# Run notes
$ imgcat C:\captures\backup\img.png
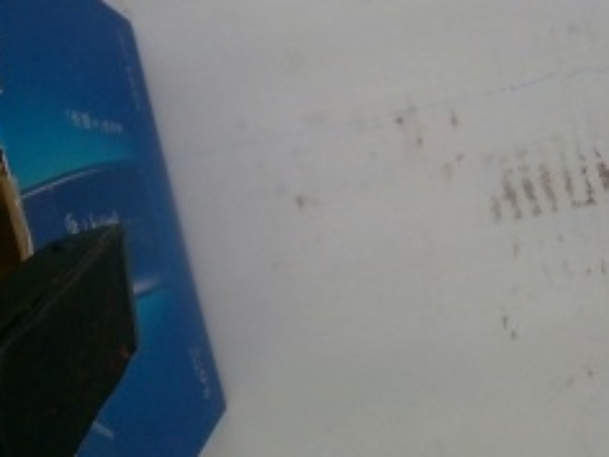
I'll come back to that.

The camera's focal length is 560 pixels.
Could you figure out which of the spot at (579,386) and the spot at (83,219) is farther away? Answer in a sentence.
In this photo, of the spot at (579,386) and the spot at (83,219), the more distant one is the spot at (579,386).

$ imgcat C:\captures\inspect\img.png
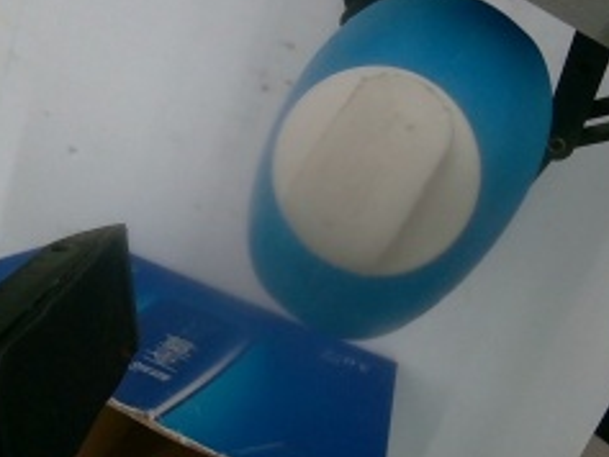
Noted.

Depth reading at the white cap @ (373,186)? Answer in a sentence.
Along the camera's viewing axis, the white cap @ (373,186) is 7.4 cm out.

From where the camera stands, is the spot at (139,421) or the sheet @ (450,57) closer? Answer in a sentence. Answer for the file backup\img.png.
Of the sheet @ (450,57) and the spot at (139,421), the one nearer the lens is the spot at (139,421).

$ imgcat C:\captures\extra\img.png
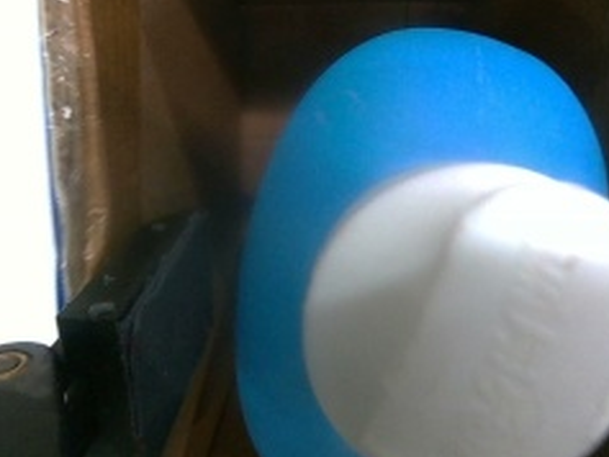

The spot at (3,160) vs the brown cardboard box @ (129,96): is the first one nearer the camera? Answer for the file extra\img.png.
no

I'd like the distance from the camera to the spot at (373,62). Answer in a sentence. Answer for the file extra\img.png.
Along the camera's viewing axis, the spot at (373,62) is 7.8 cm out.

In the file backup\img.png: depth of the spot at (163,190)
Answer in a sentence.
The spot at (163,190) sits 33.0 cm from the camera.

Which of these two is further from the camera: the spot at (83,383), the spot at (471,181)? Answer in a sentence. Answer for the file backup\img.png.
Given the spot at (83,383) and the spot at (471,181), the farther one from the lens is the spot at (471,181).

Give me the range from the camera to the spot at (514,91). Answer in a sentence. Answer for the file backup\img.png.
The camera sees the spot at (514,91) at a depth of 32.1 cm.

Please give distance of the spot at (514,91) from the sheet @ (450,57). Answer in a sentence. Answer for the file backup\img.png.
The sheet @ (450,57) lies at a distance from the spot at (514,91) of about 4.3 cm.

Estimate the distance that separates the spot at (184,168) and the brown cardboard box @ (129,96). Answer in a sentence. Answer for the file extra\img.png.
Between the spot at (184,168) and the brown cardboard box @ (129,96), the distance is 2.9 cm.

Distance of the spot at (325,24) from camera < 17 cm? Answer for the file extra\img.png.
no

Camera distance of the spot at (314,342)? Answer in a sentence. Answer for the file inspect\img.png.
The distance between the camera and the spot at (314,342) comes out to 37.3 cm.

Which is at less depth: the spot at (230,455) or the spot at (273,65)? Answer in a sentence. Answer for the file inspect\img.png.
Between the spot at (230,455) and the spot at (273,65), the one more in the foreground is the spot at (230,455).

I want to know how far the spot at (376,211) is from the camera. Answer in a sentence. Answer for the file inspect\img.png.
From the lens, the spot at (376,211) is about 7.5 cm away.

